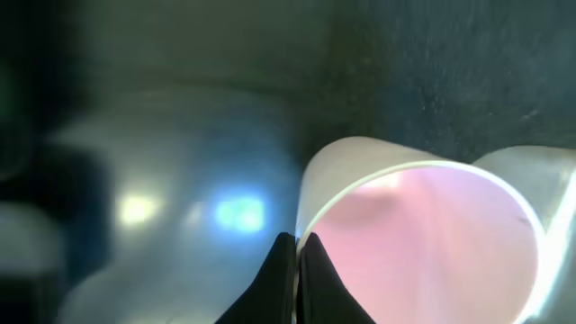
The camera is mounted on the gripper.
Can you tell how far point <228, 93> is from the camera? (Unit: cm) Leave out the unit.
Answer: 18.4
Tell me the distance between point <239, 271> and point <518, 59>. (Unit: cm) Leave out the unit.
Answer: 27.3
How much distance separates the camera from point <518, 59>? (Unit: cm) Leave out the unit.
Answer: 23.0
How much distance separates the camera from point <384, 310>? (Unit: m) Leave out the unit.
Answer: 0.132
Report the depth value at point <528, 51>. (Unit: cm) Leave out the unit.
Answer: 23.1
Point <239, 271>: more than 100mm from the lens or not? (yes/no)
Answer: Yes.
